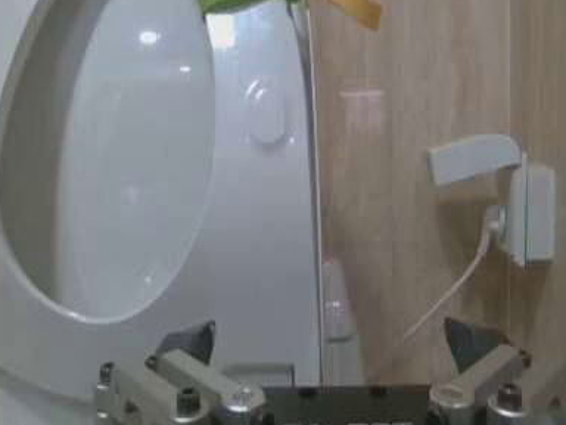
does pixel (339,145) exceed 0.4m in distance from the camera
Yes

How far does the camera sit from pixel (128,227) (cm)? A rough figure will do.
50cm

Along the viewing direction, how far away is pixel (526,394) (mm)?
137mm

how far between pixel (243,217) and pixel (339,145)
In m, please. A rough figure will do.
0.40m

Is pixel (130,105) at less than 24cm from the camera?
No

